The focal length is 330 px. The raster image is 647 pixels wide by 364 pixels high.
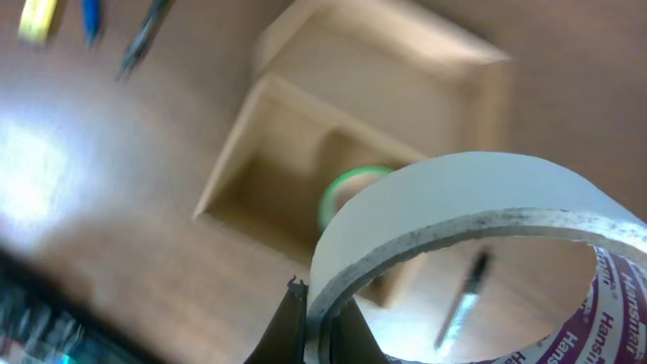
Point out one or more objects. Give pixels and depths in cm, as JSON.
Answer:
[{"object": "cream tape roll", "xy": [455, 187], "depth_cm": 7.7}]

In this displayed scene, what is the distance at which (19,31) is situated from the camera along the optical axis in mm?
381

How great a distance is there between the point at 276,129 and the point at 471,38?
23.6 centimetres

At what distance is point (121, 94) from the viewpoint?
382mm

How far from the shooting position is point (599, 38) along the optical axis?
0.348 meters

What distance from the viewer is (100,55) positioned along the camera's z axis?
0.379 meters

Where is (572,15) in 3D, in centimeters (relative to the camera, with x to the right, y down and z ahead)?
(26.9, -17.7, 34.7)

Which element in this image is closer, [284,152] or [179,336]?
[284,152]

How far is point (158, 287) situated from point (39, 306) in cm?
14.0

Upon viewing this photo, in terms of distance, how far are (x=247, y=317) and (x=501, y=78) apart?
406 mm

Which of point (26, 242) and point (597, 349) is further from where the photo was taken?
point (26, 242)

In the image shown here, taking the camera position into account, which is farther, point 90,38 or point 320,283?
point 90,38

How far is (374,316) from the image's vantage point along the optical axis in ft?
1.299

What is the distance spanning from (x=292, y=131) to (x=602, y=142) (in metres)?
0.344

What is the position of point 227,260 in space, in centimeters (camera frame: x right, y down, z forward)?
(-11.2, 9.6, 39.8)

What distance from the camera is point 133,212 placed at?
398mm

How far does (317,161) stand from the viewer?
377mm

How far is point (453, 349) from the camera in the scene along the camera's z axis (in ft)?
1.297
